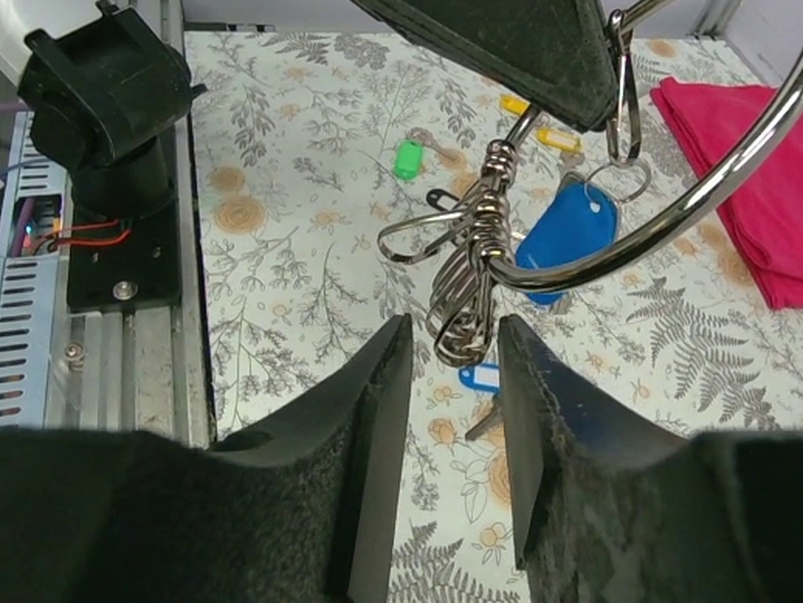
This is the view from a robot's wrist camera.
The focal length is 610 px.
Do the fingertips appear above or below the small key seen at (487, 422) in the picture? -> The fingertips appear above the small key seen at (487, 422) in the picture.
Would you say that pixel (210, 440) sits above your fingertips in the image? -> No.
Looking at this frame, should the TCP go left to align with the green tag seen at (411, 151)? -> yes
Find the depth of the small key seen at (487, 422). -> It's about 41.7 centimeters away.
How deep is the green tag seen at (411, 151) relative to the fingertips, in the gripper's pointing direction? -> Looks like 35.2 centimeters.
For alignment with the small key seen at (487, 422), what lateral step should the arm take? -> 1.9 centimeters right, more or less.
